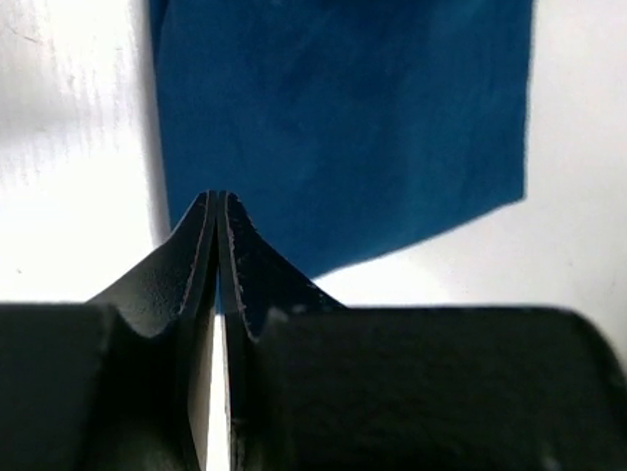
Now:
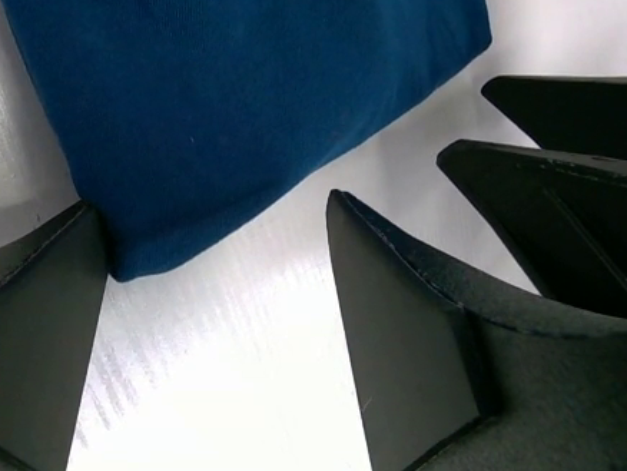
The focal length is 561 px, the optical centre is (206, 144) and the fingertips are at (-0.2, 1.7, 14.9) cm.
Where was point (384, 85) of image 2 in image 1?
[402, 228]
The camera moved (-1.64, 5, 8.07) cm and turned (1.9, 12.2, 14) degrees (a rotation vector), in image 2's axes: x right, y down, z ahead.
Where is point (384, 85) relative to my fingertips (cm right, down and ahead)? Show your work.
Same point in image 1: (402, 228)
Lens distortion: small
Without the rotation = (402, 228) rotated by (-1.9, -12.2, -14) degrees = (293, 209)
Shift in y = 209 - 85 = 124 px
Pixels from centre = 209 - 144 = 65 px
Depth = (focal length · move down - pixels from centre · move ahead) / shift = (561 · 5 - 65 · 8.07) / 124 = (2805 - 524.55) / 124 = 2280.45 / 124 = 18.4 cm
Right of the camera = (x - centre x) · depth / focal length = (384 - 206) · 18.4 / 561 = 5.8 cm
Down from the camera = (y - centre y) · depth / focal length = (85 - 144) · 18.4 / 561 = -1.9 cm
From the fingertips = (right, down, depth) - fingertips = (5.8, -1.9, 18.4) - (-0.2, 1.7, 14.9) = (6.0, -3.6, 3.5) cm
If I closed now, would that point be between the fingertips? no
